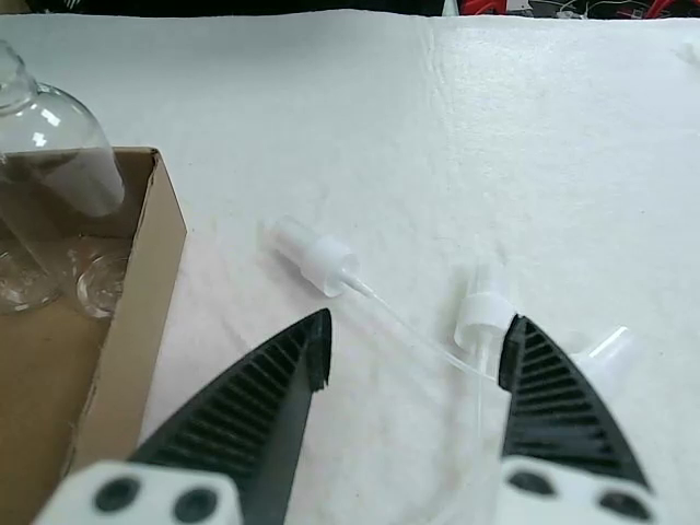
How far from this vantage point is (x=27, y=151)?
139mm

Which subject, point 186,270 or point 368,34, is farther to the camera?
point 368,34

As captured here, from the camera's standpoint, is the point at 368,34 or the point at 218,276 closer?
the point at 218,276

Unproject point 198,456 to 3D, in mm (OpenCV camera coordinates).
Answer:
(-24, 33, 83)

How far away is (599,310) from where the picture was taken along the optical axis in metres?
0.21

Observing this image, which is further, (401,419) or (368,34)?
(368,34)

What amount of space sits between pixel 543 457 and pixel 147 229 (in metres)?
0.15

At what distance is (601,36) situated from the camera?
32.8cm

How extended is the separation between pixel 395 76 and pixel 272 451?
0.864 feet

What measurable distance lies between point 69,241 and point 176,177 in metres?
0.09

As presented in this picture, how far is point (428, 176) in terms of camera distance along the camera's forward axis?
0.26 meters

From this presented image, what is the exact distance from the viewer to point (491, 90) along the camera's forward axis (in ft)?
0.98

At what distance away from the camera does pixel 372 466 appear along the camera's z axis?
0.17 m

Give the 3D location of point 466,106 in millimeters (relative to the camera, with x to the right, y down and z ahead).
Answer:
(71, -87, 289)

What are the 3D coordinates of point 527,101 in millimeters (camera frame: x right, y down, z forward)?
(108, -91, 292)

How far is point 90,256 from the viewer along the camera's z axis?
19.6 centimetres

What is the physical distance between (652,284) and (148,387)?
8.52 inches

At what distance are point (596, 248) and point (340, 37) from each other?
0.21 metres

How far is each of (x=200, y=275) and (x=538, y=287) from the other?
0.491 ft

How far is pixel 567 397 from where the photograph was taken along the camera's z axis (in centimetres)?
9.6

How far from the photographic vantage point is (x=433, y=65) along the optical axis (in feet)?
1.02
